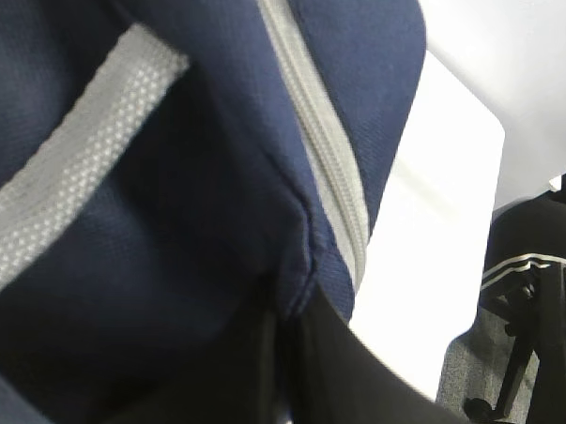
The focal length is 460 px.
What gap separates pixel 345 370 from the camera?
2.96 inches

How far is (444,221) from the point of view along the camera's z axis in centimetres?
44.6

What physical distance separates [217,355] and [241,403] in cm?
1.6

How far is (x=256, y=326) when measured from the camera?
0.089 m

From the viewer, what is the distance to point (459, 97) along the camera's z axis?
605 millimetres

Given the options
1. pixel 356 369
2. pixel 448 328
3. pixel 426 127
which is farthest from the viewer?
pixel 426 127

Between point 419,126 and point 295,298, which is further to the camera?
point 419,126

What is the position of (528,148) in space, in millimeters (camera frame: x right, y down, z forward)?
(363, -94, 690)

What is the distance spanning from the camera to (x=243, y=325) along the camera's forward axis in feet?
0.293

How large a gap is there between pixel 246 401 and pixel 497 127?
0.647 meters

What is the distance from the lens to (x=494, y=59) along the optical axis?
0.635m

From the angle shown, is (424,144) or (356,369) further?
(424,144)

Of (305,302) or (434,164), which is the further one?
(434,164)

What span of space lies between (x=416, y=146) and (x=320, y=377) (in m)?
0.444

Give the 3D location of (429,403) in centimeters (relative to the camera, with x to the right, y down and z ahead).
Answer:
(2.0, 2.6, 6.5)

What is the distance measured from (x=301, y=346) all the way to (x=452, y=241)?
15.14 inches

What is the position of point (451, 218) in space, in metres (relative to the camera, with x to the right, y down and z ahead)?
(0.164, 0.006, 0.455)

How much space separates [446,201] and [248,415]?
0.441 meters

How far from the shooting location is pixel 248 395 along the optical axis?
6.6 cm

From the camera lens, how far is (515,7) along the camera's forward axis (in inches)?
23.03

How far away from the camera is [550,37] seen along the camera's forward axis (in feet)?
1.930

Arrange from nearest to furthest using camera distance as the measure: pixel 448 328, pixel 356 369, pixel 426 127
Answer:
pixel 356 369, pixel 448 328, pixel 426 127
